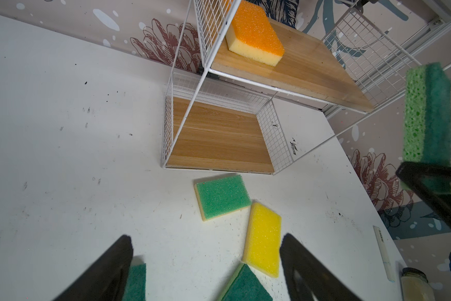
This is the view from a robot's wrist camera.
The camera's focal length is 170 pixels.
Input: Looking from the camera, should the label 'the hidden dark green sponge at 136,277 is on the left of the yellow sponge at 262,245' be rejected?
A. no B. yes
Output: A. no
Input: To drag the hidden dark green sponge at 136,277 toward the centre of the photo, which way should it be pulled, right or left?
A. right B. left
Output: A. right
